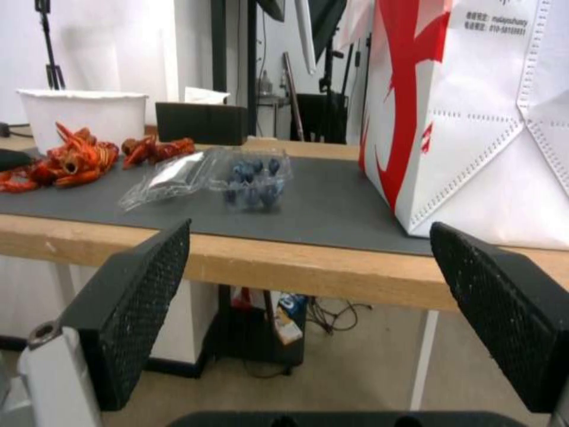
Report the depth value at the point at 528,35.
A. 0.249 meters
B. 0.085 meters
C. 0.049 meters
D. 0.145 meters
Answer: A
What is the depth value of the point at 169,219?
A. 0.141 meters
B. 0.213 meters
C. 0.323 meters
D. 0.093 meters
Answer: C
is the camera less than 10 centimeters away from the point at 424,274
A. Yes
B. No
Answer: B
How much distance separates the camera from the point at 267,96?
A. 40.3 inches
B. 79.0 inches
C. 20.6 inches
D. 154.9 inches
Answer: B
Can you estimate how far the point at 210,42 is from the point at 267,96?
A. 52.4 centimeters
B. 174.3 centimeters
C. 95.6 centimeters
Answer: C
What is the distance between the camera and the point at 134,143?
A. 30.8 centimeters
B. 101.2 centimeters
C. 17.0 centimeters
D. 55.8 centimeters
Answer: D
